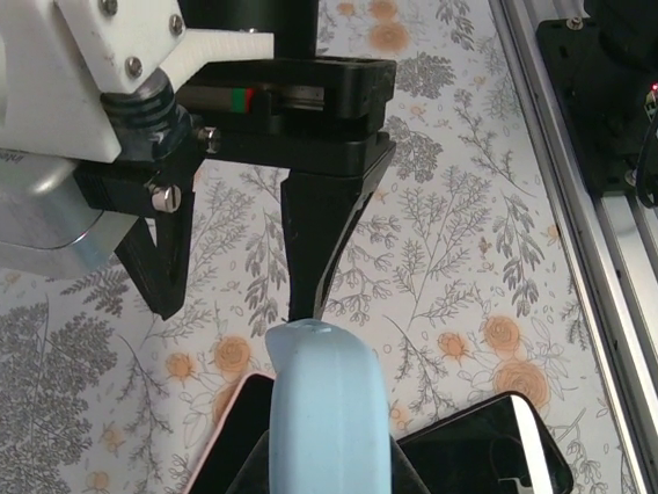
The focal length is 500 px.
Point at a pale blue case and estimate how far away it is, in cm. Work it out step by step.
Pixel: (328, 426)
Opposite edges: (270, 440), (389, 437)
Span in pixels = sqrt((389 - 270)^2 + (440 - 437)^2) = 119 px
Real span ≈ 1.5 cm
Distance from the camera = focal length * real span / span in pixels = 500 * 1.5 / 119 = 6.3 cm
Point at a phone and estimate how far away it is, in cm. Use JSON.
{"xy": [484, 457], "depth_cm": 33.4}
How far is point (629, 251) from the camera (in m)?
0.402
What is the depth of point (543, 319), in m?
0.383
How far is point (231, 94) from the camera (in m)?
0.137
